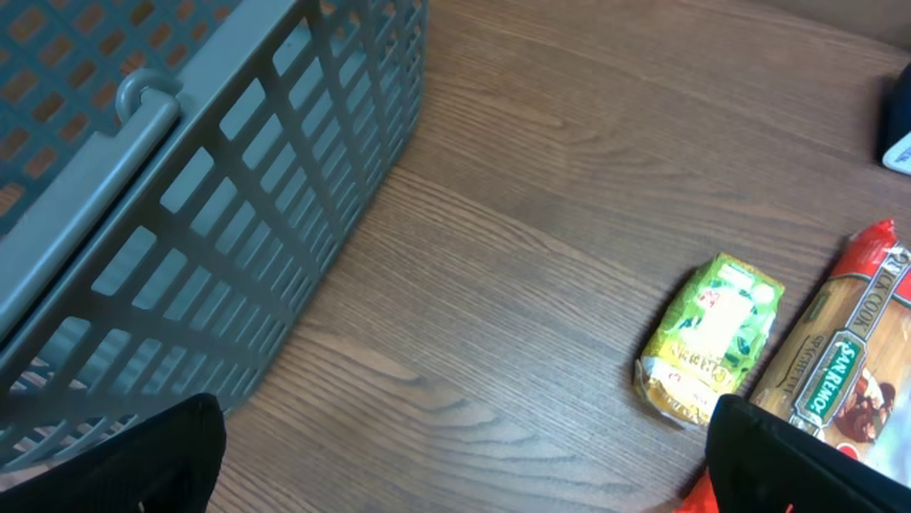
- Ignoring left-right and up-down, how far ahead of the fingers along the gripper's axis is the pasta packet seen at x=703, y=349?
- 8.4 in
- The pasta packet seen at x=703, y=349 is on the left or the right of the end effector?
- Right
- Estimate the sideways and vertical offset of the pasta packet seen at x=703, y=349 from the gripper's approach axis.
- Right by 7.4 in, then down by 5.7 in
